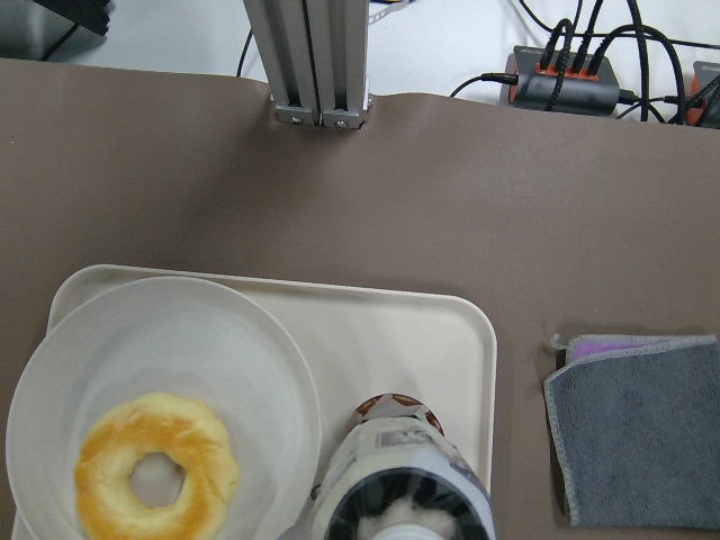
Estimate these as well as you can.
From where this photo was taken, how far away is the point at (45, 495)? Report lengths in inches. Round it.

That's 13 inches.

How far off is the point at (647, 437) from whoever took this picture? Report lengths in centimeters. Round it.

It's 35 centimeters away.

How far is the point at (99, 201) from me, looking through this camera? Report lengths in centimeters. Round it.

38 centimeters from the camera.

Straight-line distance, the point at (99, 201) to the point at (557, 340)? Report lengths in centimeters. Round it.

34 centimeters or so.

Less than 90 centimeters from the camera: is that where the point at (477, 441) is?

Yes

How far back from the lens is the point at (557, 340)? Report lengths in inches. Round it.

Its depth is about 14 inches.

